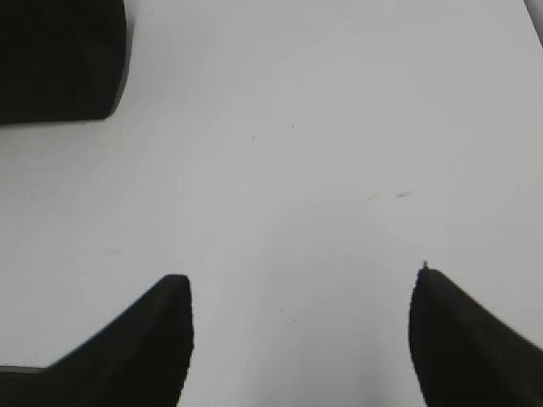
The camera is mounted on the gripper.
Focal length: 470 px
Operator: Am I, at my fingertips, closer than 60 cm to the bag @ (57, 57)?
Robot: Yes
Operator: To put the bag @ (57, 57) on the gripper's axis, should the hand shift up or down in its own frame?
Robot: Up
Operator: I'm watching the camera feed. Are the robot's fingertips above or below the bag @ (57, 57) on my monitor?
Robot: Below
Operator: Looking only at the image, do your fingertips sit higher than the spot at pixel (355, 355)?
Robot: Yes
